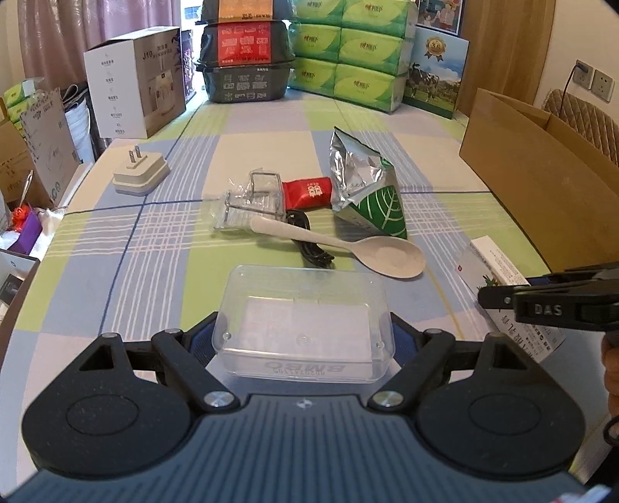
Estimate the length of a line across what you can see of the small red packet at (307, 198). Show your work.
Physical size ≈ 3.6 cm
Edges: (306, 178), (309, 210)
Size in the image = √((309 - 306)² + (210 - 178)²) = 32 px
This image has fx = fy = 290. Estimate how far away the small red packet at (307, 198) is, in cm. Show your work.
Depth = focal length × physical size / size in the image = 290 × 3.6 / 32 = 32.6 cm
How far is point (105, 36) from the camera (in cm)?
89.0
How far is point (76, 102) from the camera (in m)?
0.897
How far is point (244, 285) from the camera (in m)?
0.143
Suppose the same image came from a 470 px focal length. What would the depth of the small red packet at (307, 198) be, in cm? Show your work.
Depth = focal length × physical size / size in the image = 470 × 3.6 / 32 = 52.9 cm
